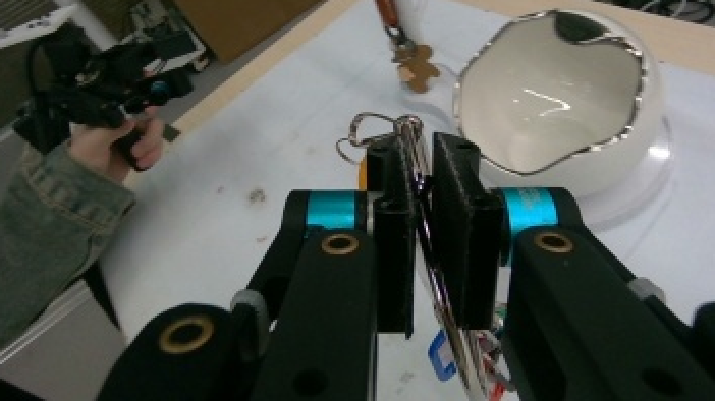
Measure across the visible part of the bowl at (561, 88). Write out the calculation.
Actual size ≈ 13.3 cm
Edge pixels: (455, 88), (661, 114)
Size in the image = sqrt((661 - 455)^2 + (114 - 88)^2) = 208 px
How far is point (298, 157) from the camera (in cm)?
46.8
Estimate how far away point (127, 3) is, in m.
2.087
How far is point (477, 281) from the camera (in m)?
0.083
